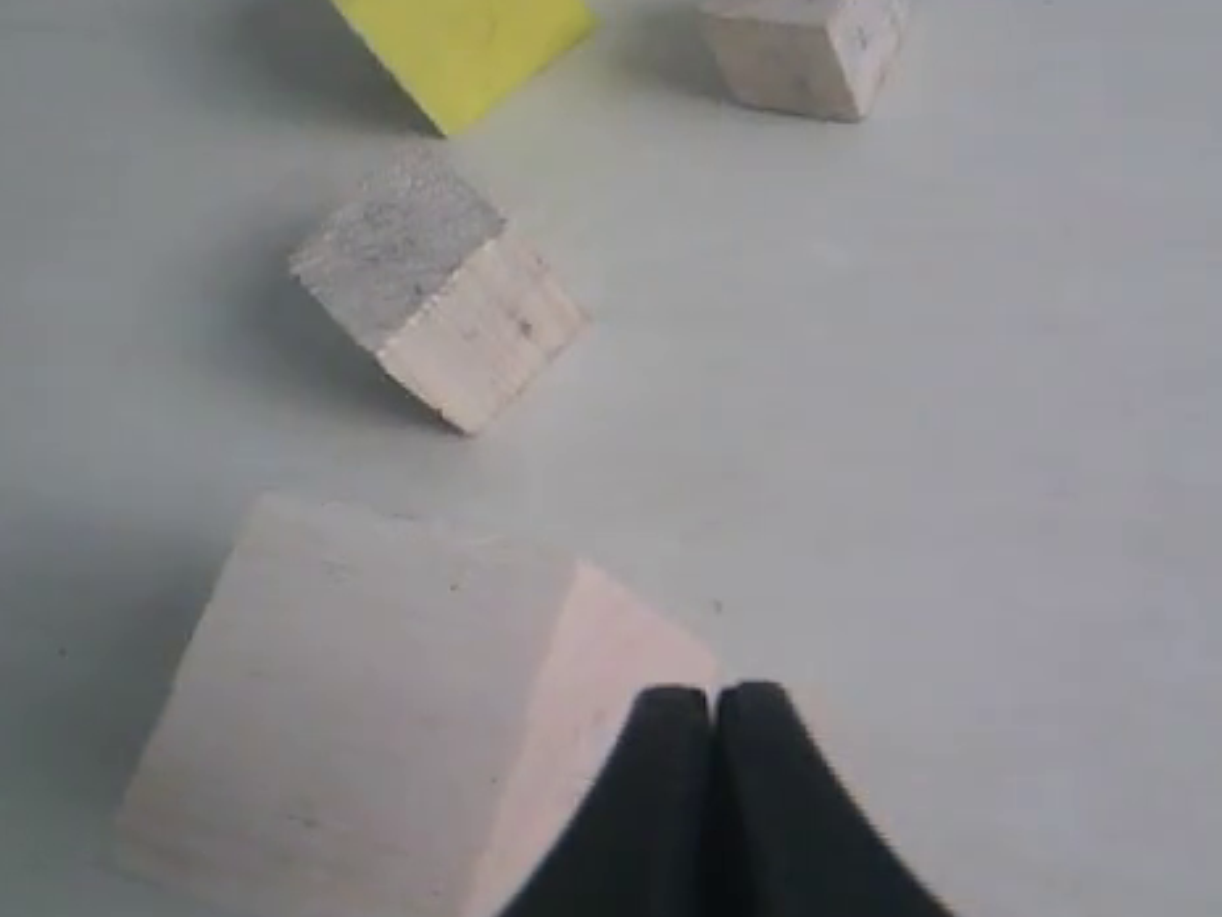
What horizontal direction, left or right, takes the smaller cube seen at (801, 17) to the smallest bare wood cube seen at (422, 272) in this picture?
Answer: left
Find the large pale wood cube seen at (404, 694) in the image. Is the smaller cube seen at (801, 17) to the right or left of it?
Answer: right
Up or down: where is the smallest bare wood cube seen at (422, 272) in the image relative to the large pale wood cube seen at (404, 694)?
Answer: up
Judging by the image, which way, down or up, should the smallest bare wood cube seen at (422, 272) go to reach the smaller cube seen at (801, 17)?
Answer: up
is a 0.9 in opening between the fingers wide enough for the smallest bare wood cube seen at (422, 272)?
Answer: Nope.
